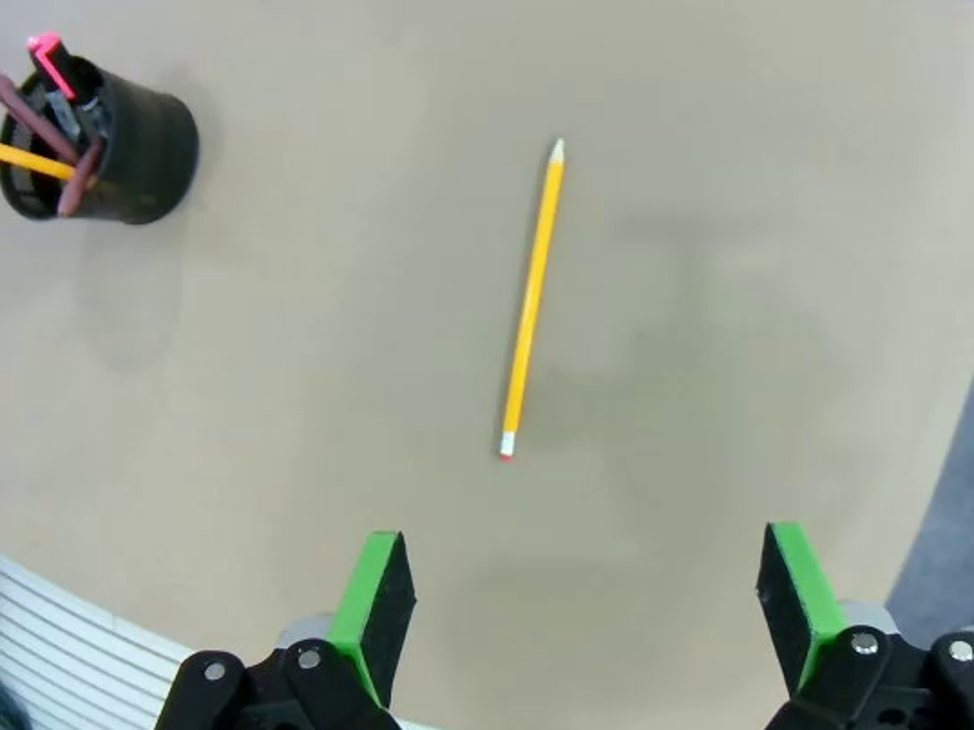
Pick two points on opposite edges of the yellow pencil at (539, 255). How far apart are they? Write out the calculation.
Real size ≈ 18.2 cm
Endpoints: (504, 458), (560, 137)
Apparent size = sqrt((560 - 504)^2 + (458 - 137)^2) = 326 px
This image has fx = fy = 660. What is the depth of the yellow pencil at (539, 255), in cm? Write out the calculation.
Distance from the camera = focal length * real size / apparent size = 660 * 18.2 / 326 = 36.8 cm
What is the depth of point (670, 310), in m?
0.372
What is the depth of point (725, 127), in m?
0.359
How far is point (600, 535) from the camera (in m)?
0.389
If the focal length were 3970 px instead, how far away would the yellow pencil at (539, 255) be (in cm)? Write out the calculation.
Distance from the camera = focal length * real size / apparent size = 3970 * 18.2 / 326 = 221.6 cm
